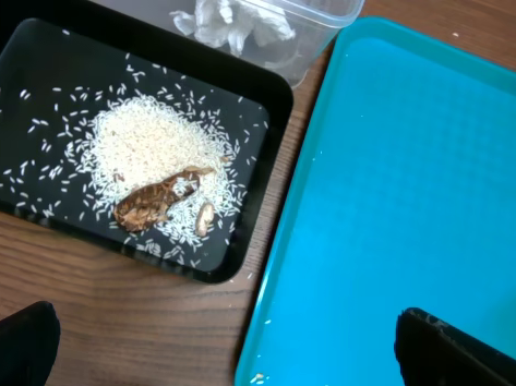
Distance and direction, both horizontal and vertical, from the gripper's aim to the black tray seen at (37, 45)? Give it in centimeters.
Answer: left: 17.3 cm, up: 5.6 cm
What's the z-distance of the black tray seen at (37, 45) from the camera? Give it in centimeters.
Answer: 31.6 cm
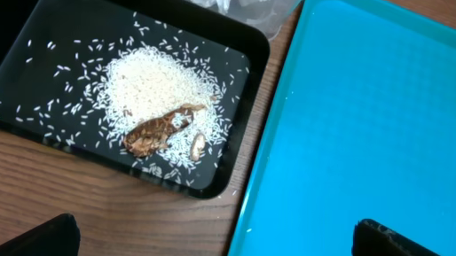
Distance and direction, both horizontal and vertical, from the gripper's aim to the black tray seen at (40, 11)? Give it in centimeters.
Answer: left: 19.3 cm, up: 5.0 cm
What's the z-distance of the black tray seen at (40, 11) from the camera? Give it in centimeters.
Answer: 31.1 cm
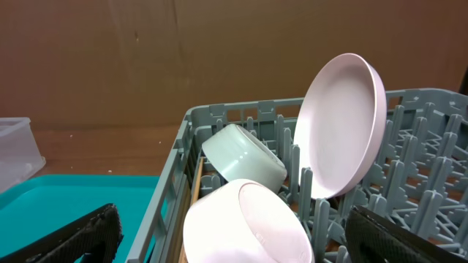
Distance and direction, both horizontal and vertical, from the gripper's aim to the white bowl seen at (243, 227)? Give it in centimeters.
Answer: right: 0.7 cm, down: 5.5 cm
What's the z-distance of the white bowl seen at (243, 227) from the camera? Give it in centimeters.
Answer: 16.0 cm
